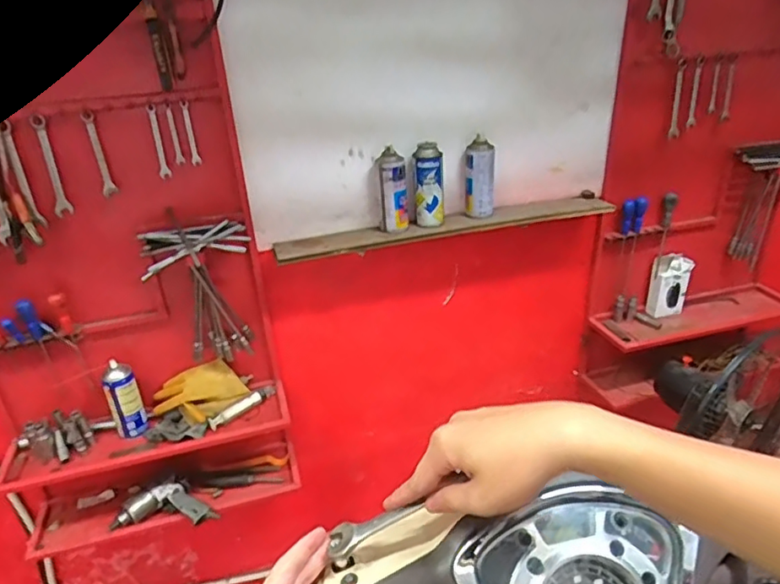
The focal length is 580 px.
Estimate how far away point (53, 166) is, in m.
1.040
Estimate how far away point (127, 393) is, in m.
1.216
